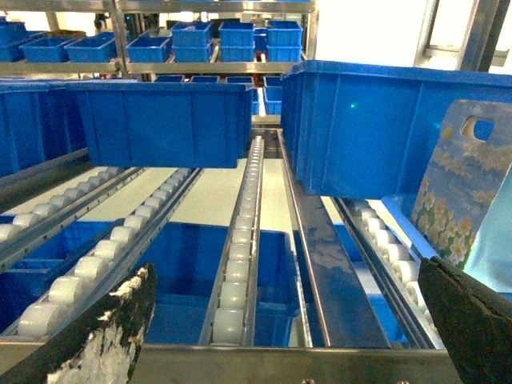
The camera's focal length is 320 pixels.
**Question:** If this image were spun half a turn, would the gripper appear right of the conveyor?
**Answer:** Yes

**Question:** If this photo were flipped horizontally, which side would the blue tray located at column 362, row 124 be on, right or left?
**Answer:** Left

**Question:** If this photo were flipped top to bottom, which half would the conveyor appear in, left or right?
**Answer:** Right

**Question:** If the flower gift bag located at column 468, row 170 were pushed directly toward the centre of the photo, which way would it move in the image, right or left?
**Answer:** Left

